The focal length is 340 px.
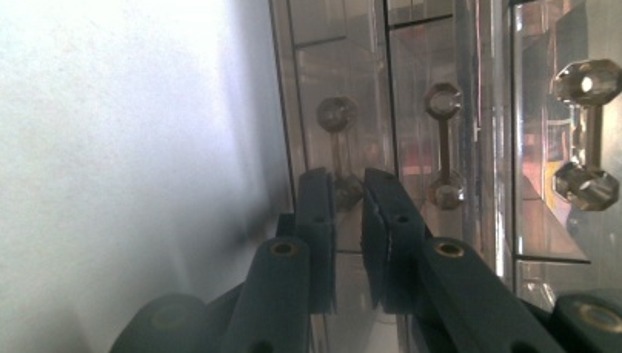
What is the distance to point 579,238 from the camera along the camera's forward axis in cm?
8.9

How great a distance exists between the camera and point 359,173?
0.099 meters

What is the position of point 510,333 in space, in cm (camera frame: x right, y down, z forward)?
(2.8, 2.2, 4.6)

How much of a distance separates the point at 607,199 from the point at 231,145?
9.5cm

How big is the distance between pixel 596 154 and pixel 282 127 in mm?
83

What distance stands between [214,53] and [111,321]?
6.6 cm

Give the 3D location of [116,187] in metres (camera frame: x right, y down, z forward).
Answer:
(-0.037, 0.002, 0.063)

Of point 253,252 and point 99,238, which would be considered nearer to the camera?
point 99,238

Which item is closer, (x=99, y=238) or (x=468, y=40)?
(x=99, y=238)

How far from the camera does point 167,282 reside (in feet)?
0.240

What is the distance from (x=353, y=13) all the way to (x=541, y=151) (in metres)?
0.065

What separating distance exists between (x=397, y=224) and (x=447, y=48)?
0.054 m

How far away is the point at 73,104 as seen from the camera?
0.057m

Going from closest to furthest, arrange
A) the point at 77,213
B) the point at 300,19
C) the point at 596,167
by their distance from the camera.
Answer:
the point at 77,213 < the point at 596,167 < the point at 300,19

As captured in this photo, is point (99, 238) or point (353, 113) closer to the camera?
point (99, 238)

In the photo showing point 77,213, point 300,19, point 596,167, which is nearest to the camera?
point 77,213

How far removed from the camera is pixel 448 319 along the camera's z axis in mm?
52

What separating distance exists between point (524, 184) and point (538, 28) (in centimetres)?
4.0

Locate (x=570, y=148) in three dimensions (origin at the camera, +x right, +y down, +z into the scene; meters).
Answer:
(0.066, -0.007, 0.084)

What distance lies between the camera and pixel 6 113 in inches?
1.93

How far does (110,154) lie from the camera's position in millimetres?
63

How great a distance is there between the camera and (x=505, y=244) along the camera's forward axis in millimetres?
96

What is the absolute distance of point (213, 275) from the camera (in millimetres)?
85
